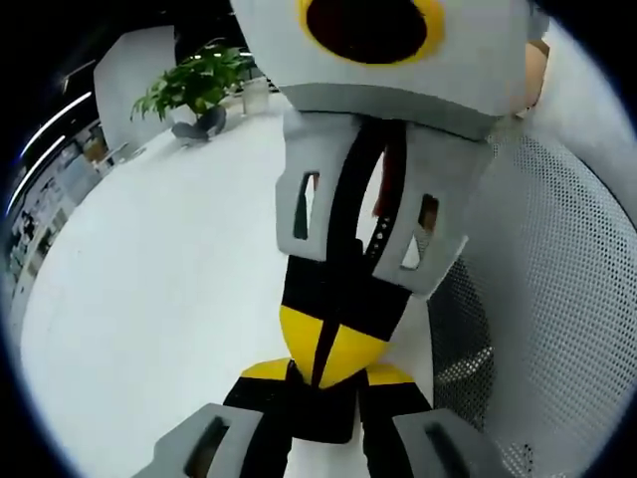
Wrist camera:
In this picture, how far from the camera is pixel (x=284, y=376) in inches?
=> It's roughly 3.4 in from the lens.
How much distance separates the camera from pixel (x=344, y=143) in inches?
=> It's roughly 3.0 in from the lens.
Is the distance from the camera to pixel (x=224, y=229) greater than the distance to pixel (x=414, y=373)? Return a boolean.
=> true
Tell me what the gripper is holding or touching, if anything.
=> Nothing that can be clearly seen.
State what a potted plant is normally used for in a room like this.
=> It is normally used for decorating and freshening up a room.
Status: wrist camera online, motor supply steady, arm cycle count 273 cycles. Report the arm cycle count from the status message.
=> The arm cycle count is 273 cycles.
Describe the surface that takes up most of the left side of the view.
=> It is a smooth, plain white tabletop.
